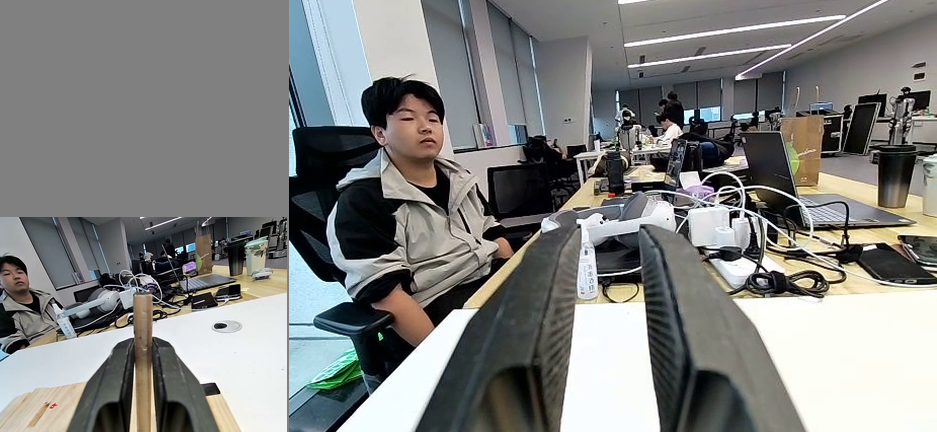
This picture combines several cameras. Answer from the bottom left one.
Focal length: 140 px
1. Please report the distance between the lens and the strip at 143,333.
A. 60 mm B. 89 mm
B
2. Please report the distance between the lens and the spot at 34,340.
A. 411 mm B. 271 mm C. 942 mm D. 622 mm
C
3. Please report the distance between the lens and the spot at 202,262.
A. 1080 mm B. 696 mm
A
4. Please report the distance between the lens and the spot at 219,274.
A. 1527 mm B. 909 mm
B
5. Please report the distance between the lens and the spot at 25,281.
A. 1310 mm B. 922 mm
B
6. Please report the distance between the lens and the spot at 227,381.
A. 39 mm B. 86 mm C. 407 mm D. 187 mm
D
